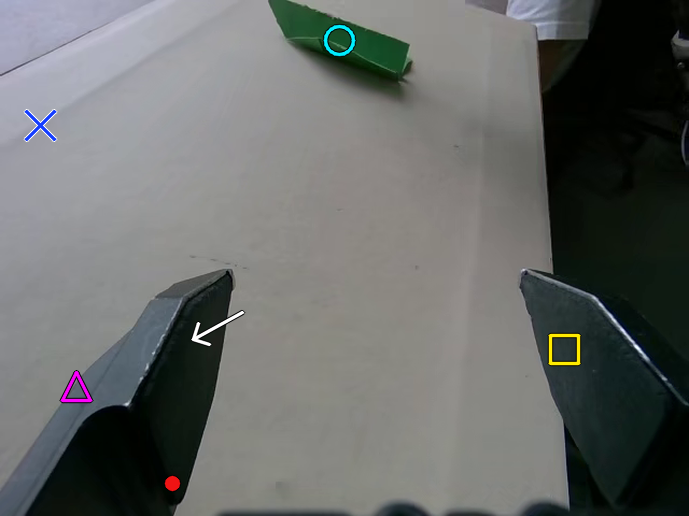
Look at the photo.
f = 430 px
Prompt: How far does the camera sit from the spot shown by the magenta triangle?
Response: 6.1 centimetres

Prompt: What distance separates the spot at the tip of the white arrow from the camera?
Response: 7.5 centimetres

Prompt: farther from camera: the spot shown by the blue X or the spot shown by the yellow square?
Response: the spot shown by the blue X

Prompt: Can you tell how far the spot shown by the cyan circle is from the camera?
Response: 37.1 centimetres

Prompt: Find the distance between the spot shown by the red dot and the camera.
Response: 6.6 centimetres

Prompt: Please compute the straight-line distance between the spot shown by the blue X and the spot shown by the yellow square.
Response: 29.7 centimetres

